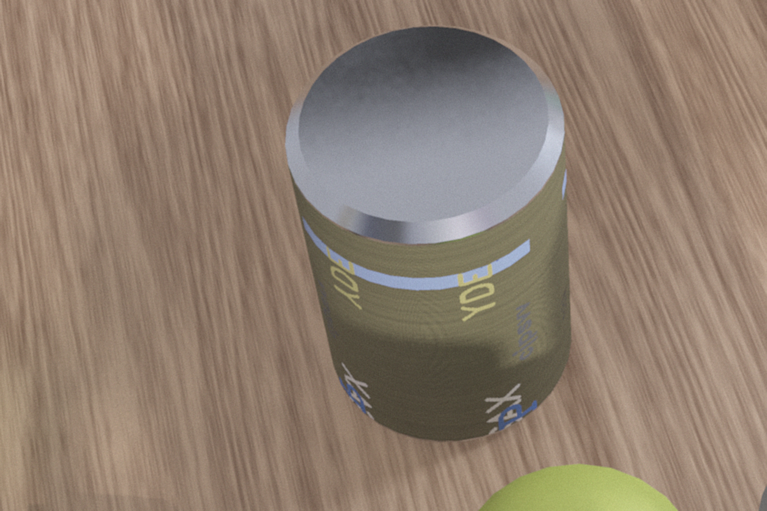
Input: So is the can located at column 436, row 227 further from the camera than 32 inches, would you say?
Output: no
Input: How much distance lies between the surface at column 459, row 83 and the can located at column 436, row 227, point to point? A rough figure will do.
Output: 2 inches
Input: What's the camera depth reading for the surface at column 459, row 83? A rough figure will do.
Output: 20 inches
Input: Next: the surface at column 256, row 293 or the surface at column 377, row 194, which is closer to the camera?
Output: the surface at column 377, row 194
